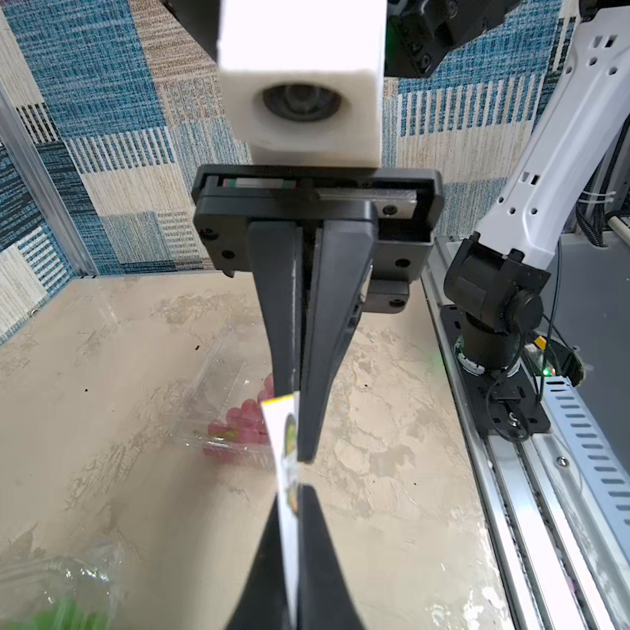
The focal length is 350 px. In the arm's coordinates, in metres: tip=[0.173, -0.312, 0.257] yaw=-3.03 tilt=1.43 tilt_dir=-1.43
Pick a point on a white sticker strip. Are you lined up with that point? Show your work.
White sticker strip: pixel (280, 410)
Spot straight below the gripper: (300, 505)
Gap right in the picture ≈ 0.000 m
Gap up in the picture ≈ 0.004 m
Picture right, in the arm's axes = (cos(yaw), sin(yaw)) = (cos(-3.03), sin(-3.03)) = (-0.994, -0.111)
Picture up, in the arm's axes = (-sin(yaw), cos(yaw)) = (0.111, -0.994)
Move = gap right · picture right + gap up · picture up = 0.000 · (-0.994, -0.111) + 0.004 · (0.111, -0.994) = (0.000, -0.004) m
Goal = tip + move = (0.173, -0.312) + (0.000, -0.004) = (0.173, -0.316) m
Length of the move = √(0.000² + (-0.004)²) = 0.004 m
Lined up (within 0.02 m)? 0.004 < 0.02, so yes
